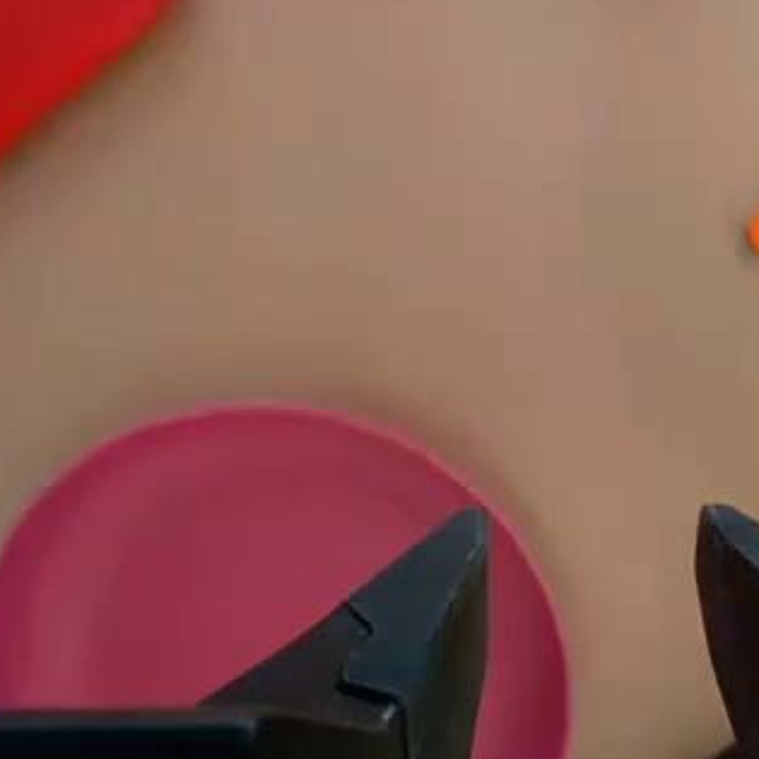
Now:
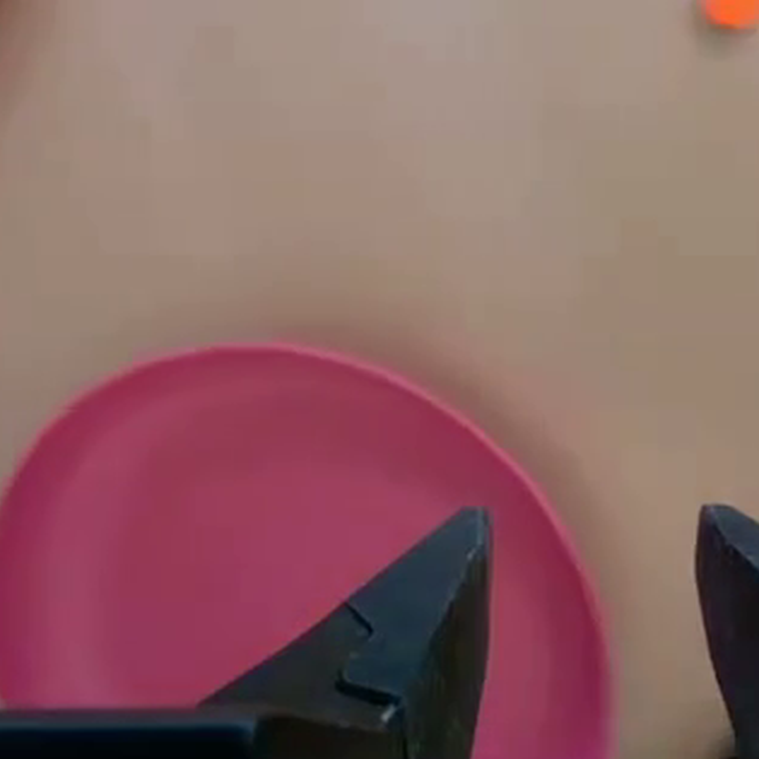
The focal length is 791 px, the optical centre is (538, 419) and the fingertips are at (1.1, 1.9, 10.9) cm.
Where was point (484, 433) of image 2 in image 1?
[470, 484]
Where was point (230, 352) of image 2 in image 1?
[238, 414]
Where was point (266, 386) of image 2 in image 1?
[274, 439]
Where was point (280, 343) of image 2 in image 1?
[285, 405]
